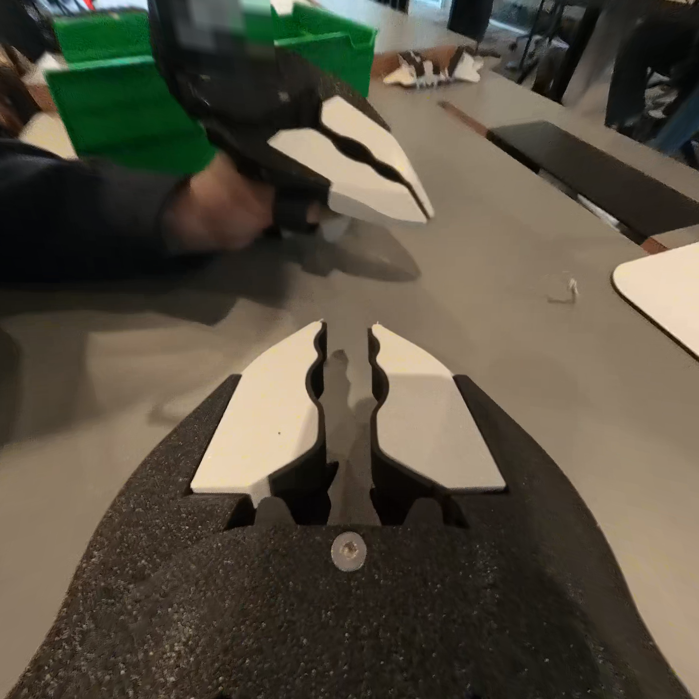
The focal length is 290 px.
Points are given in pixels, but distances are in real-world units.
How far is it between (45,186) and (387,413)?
0.283 metres

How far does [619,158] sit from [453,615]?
515mm

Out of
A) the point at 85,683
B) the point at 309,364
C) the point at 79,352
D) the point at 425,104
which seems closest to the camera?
the point at 85,683

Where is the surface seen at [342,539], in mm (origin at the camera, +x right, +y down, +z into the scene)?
(-1, 33, 50)

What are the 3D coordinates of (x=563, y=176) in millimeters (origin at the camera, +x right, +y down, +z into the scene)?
(240, -195, 329)

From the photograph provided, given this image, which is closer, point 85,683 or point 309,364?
point 85,683

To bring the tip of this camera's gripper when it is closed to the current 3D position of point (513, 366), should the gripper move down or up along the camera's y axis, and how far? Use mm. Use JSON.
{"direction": "down", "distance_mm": 21}

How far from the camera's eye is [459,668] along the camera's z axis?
1.47 inches

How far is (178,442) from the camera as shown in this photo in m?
0.072

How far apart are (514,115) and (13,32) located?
4.570 feet

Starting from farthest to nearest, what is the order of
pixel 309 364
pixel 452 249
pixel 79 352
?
1. pixel 452 249
2. pixel 79 352
3. pixel 309 364

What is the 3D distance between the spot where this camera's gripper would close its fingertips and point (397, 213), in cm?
7.1

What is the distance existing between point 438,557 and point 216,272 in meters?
0.252

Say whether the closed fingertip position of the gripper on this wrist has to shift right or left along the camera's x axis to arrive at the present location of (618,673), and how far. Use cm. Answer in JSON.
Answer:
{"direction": "right", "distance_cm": 3.4}

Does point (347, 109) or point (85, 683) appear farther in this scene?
point (347, 109)

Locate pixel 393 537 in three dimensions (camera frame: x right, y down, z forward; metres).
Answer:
(0.007, 0.032, 0.050)

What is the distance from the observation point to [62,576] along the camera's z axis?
0.130 m

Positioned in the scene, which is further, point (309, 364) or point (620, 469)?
point (620, 469)

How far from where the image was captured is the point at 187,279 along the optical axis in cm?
24.0

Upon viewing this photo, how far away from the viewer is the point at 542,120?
42.1 cm

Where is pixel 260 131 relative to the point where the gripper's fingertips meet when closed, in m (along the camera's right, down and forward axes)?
(-0.047, -0.105, 0.012)

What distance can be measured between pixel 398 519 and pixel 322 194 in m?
0.169

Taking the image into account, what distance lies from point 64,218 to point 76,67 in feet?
0.404

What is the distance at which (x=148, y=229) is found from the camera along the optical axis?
0.213 m

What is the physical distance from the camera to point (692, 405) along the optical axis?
175 mm

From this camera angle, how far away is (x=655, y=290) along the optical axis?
224mm

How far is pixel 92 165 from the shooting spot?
214mm
